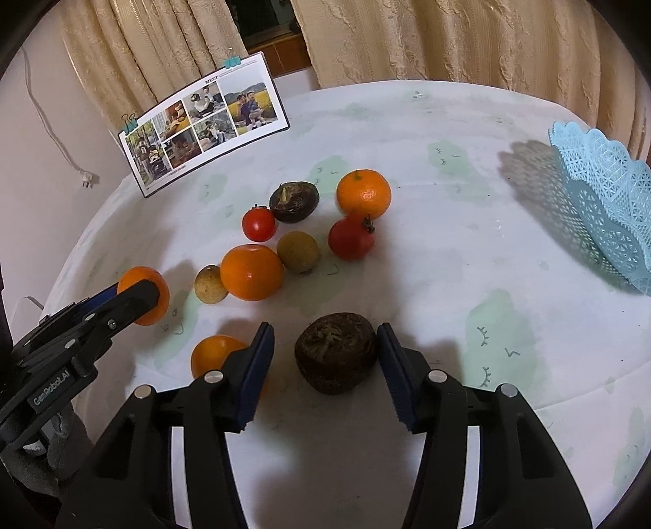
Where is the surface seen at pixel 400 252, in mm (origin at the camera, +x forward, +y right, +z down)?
(155, 50, -10)

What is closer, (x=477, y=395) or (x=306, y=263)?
(x=477, y=395)

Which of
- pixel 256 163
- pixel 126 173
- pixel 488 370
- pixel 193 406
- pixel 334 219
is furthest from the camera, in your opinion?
pixel 126 173

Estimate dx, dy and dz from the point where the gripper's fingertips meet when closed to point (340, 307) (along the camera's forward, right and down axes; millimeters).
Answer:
(14, 9, -13)

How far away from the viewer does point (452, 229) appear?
0.508ft

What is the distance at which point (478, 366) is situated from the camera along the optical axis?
10.1 cm

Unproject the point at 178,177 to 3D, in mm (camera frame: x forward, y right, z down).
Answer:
(360, -250, -155)

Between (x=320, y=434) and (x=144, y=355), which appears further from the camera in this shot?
(x=144, y=355)

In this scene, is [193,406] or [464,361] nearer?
[193,406]

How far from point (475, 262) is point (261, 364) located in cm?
13.3

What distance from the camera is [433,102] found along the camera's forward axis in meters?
0.300

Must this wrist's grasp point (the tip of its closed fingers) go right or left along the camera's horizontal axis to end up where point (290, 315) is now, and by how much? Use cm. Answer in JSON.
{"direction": "left", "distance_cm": 2.1}

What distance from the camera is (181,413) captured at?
0.202 feet

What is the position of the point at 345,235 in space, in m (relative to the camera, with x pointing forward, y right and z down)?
(0.149, 0.013, -0.019)

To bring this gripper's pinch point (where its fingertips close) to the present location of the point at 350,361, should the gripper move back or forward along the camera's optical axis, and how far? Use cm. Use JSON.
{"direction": "back", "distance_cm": 2.7}

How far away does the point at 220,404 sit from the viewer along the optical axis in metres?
0.067

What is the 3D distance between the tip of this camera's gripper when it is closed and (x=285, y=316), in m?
0.031

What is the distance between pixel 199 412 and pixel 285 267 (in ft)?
0.399

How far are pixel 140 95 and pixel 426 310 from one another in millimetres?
946

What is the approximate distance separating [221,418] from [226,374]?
2.0 centimetres

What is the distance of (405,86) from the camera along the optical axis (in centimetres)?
33.3

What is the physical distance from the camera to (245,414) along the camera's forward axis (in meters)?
0.070

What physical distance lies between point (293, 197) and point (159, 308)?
12.6 cm

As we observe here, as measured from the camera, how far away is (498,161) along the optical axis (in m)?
0.187

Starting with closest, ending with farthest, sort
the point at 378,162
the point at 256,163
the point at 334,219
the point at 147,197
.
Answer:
the point at 334,219
the point at 378,162
the point at 256,163
the point at 147,197

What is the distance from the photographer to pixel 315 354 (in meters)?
0.104

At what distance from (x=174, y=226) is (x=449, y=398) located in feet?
1.000
